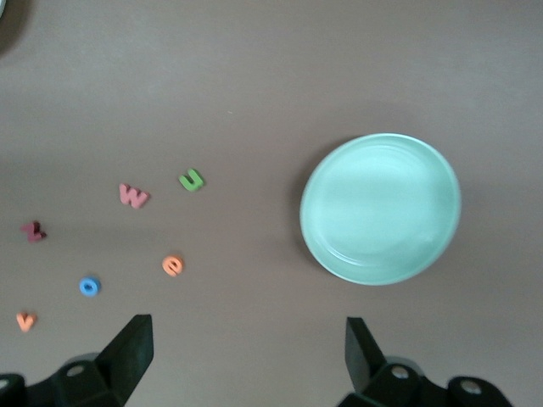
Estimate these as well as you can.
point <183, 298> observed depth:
18 inches
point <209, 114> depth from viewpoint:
16 inches
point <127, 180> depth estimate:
17 inches
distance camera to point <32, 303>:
18 inches
